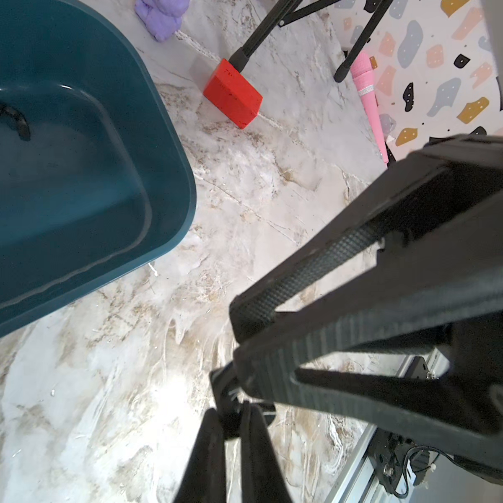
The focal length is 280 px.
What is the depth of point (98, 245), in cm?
21.9
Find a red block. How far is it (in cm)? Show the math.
Pixel: (230, 91)
Opposite edges: (212, 75), (256, 115)
Size in the image = √((256 - 212)² + (115 - 75)²) = 59 px
Actual size ≈ 5.8 cm
Distance = focal length × actual size / size in the image = 280 × 5.8 / 59 = 27.5 cm
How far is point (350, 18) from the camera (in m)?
0.50
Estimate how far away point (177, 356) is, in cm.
24.4
